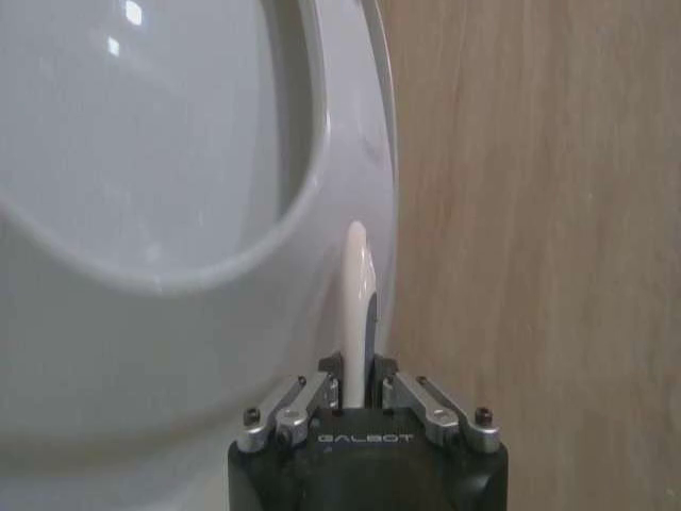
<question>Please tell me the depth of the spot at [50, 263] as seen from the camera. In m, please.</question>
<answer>0.136m</answer>
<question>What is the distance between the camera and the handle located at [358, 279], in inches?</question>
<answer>8.1in</answer>
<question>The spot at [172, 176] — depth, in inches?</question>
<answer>9.6in</answer>
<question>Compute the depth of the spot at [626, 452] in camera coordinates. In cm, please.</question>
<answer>40.0cm</answer>
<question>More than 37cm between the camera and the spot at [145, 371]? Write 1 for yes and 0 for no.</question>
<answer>0</answer>
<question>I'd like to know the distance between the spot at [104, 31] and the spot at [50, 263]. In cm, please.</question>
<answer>15.0cm</answer>
